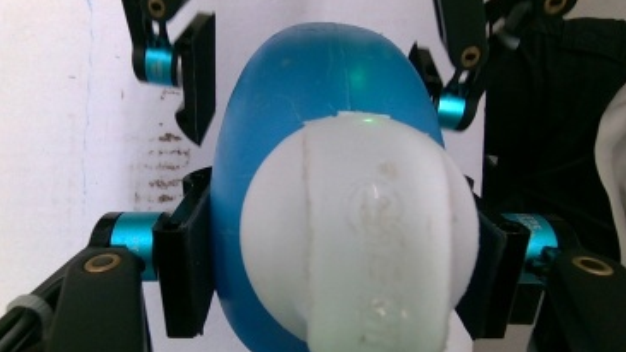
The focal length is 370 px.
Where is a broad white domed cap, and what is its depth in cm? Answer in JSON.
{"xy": [360, 216], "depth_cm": 5.6}
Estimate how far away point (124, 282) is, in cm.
6.6
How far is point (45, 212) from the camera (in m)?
0.27
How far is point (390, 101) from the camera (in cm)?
8.0
